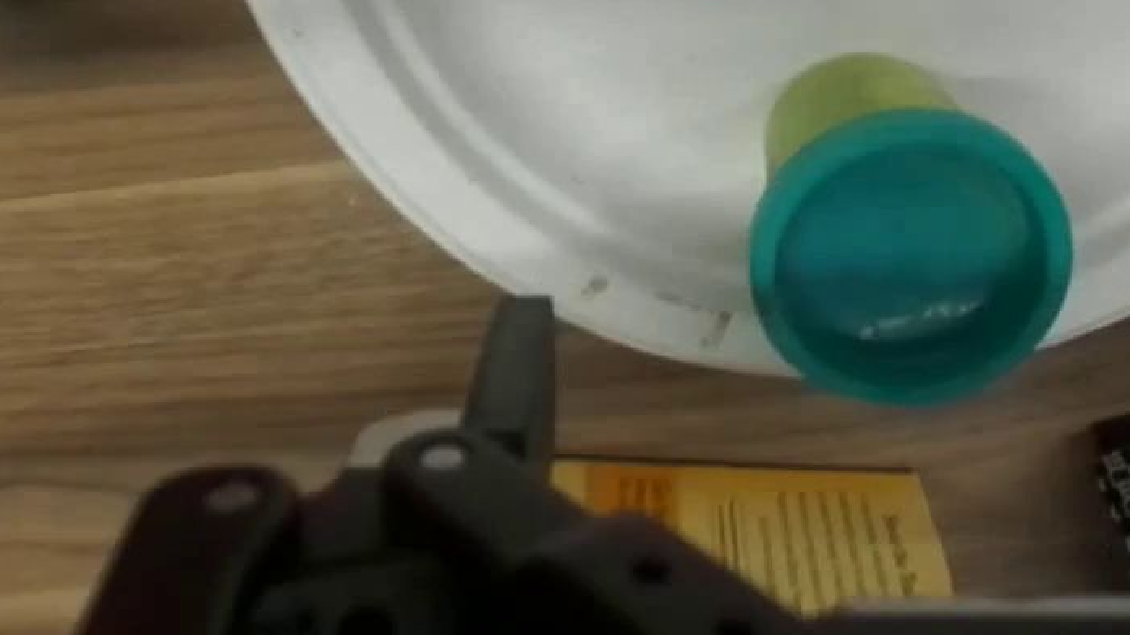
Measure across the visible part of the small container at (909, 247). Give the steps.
Real size ≈ 4.9 cm
Opposite edges: (757, 209), (1071, 258)
Size in pixels = √((1071 − 757)² + (258 − 209)²) = 318 px
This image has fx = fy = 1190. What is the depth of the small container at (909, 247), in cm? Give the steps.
Depth = focal length × real size / size in pixels = 1190 × 4.9 / 318 = 18.3 cm
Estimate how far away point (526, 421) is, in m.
0.127
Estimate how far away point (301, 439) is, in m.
0.272
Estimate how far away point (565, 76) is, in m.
0.231
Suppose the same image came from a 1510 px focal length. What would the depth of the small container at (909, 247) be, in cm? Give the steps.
Depth = focal length × real size / size in pixels = 1510 × 4.9 / 318 = 23.3 cm
